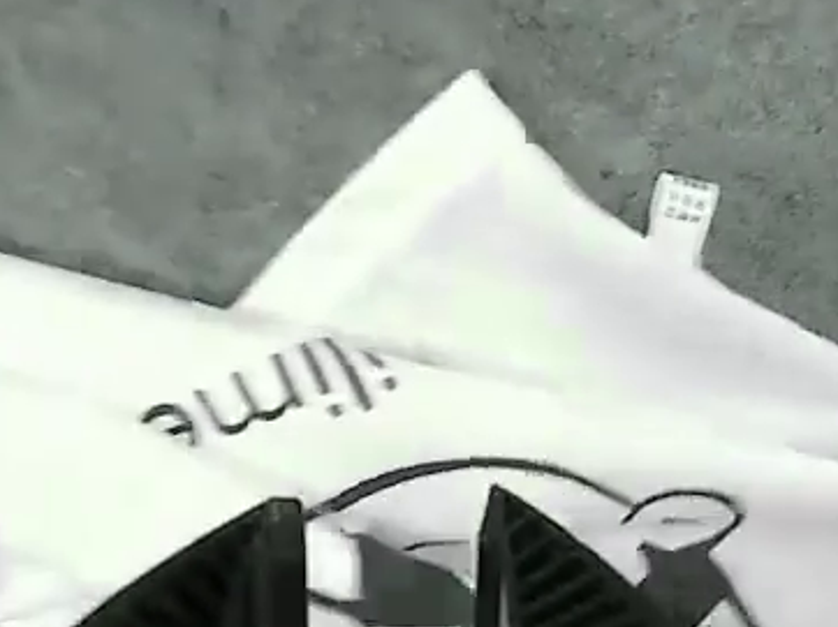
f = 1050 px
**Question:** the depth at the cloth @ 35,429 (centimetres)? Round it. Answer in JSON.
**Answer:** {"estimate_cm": 23}

